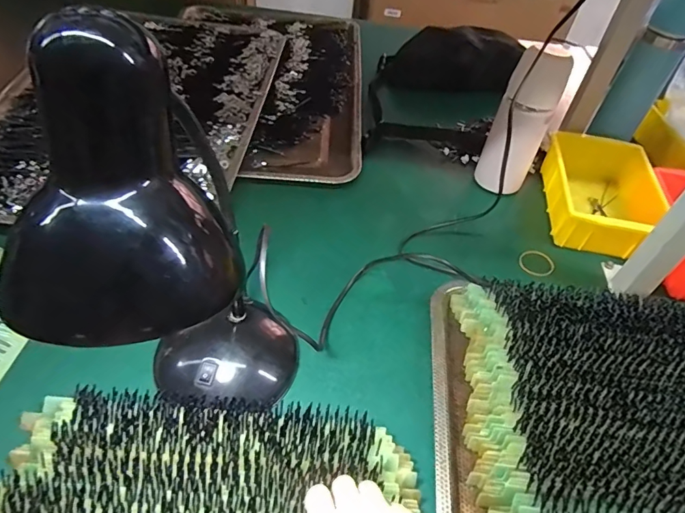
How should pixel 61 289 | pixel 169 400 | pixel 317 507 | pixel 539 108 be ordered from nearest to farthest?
pixel 61 289
pixel 317 507
pixel 169 400
pixel 539 108

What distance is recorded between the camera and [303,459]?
0.355 m

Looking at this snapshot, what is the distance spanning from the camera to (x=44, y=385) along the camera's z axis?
0.400m

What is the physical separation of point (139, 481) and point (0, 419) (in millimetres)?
152

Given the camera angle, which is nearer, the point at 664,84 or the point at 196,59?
the point at 664,84

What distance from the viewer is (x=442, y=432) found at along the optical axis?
39.2cm

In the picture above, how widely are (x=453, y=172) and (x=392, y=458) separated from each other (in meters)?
0.461

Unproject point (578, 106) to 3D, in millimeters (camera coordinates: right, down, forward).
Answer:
(368, -233, 684)

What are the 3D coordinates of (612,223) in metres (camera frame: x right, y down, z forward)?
(0.329, -0.040, 0.536)

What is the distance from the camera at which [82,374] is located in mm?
406

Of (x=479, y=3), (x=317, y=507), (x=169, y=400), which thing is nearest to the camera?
(x=317, y=507)

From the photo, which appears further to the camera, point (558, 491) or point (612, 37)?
point (612, 37)

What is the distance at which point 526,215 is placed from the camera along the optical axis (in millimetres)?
655

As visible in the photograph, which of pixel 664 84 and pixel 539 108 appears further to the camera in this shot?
pixel 664 84

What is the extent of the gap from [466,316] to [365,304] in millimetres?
114

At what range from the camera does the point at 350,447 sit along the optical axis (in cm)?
36.7

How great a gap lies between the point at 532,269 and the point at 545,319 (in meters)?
0.122

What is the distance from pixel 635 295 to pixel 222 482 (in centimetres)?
47.7

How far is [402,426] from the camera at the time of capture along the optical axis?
41.3 centimetres

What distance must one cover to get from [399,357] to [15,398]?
0.360 meters

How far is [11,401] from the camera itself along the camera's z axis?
1.283ft

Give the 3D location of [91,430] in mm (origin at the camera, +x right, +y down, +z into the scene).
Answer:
(-202, 140, 355)

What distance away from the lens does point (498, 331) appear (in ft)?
1.488
